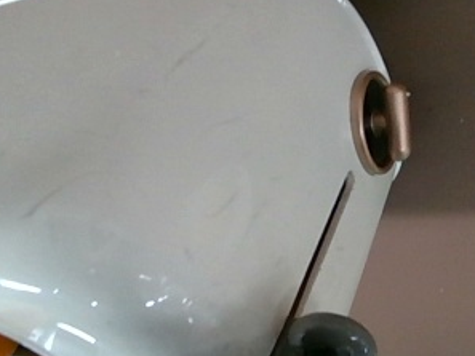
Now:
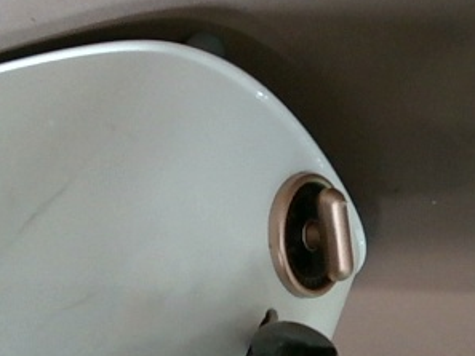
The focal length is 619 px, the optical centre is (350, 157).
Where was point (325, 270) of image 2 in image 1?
[388, 150]
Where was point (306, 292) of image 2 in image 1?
[374, 167]
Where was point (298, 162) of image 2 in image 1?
[368, 61]
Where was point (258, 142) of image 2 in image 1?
[339, 38]
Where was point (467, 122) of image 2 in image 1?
out of view
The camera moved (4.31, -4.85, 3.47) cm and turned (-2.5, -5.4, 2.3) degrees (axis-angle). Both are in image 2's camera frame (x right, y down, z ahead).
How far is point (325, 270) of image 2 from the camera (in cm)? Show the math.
Match in image 1: (388, 150)
Lens distortion: small
Without the rotation = (388, 150) rotated by (2.5, 5.4, -2.3) degrees = (446, 120)
Disparity in y = 120 - 270 = -150 px
Pixels from centre = 120 - 157 = -37 px
Depth = (focal length * move down - pixels from centre * move ahead) / disparity = (619 * (-4.85) - (-37) * 3.47) / (-150) = (-3002.15 - (-128.39)) / (-150) = -2873.76 / (-150) = 19.2 cm
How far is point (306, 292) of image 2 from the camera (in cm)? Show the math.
Match in image 1: (374, 167)
Lens distortion: small
Without the rotation = (374, 167) rotated by (2.5, 5.4, -2.3) degrees = (433, 138)
Disparity in y = 138 - 292 = -154 px
Pixels from centre = 138 - 157 = -19 px
Depth = (focal length * move down - pixels from centre * move ahead) / disparity = (619 * (-4.85) - (-19) * 3.47) / (-154) = (-3002.15 - (-65.93)) / (-154) = -2936.22 / (-154) = 19.1 cm
